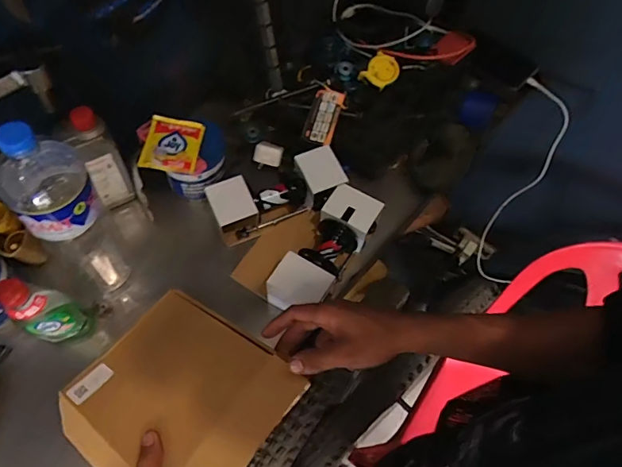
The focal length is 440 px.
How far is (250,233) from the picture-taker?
2.233 feet

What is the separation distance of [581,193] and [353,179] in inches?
18.93

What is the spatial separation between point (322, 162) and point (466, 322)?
1.010 ft

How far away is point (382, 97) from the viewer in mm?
759

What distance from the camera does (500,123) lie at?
2.788ft

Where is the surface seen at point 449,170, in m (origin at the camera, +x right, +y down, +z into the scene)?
(0.222, -0.102, 0.737)

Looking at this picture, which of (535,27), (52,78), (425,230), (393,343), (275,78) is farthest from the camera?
(425,230)

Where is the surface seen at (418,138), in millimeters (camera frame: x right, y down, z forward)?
(177, -158, 754)

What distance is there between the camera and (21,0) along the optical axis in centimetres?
45.4

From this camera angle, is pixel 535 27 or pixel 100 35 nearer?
pixel 100 35

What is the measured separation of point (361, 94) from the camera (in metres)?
0.77

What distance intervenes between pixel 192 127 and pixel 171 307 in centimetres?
27.4

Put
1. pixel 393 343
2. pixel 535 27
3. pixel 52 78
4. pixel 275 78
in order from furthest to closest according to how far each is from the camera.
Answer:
pixel 535 27 → pixel 275 78 → pixel 52 78 → pixel 393 343

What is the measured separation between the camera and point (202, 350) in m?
0.52

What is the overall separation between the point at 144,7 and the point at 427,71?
471mm

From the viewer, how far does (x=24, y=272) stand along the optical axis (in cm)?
62.1

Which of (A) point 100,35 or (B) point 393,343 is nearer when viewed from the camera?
(B) point 393,343

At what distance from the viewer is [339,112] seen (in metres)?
0.73

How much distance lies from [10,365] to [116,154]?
1.092ft

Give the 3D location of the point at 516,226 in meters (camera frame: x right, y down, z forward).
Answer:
(0.452, -0.015, 1.022)

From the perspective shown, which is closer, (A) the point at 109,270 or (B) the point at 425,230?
(A) the point at 109,270

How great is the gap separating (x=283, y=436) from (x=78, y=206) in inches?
20.02

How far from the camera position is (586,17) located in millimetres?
668
